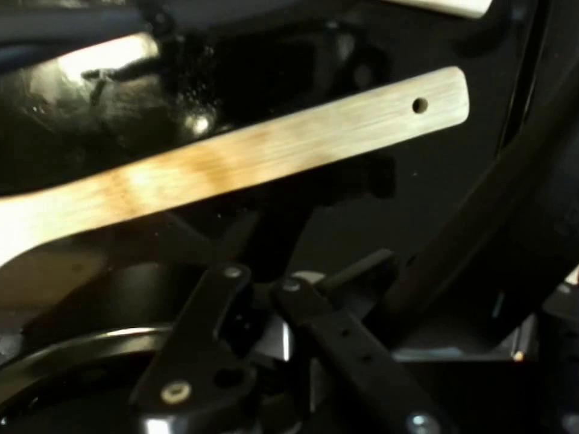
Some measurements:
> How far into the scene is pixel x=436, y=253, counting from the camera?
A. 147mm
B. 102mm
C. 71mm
B
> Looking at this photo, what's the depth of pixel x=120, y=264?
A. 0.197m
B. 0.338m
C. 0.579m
A
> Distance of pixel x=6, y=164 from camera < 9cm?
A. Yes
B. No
B
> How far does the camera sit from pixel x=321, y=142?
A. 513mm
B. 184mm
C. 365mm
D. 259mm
B
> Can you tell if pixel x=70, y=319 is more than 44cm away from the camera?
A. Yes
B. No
B
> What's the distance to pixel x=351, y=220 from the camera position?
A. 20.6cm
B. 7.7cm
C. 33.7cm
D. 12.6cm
A
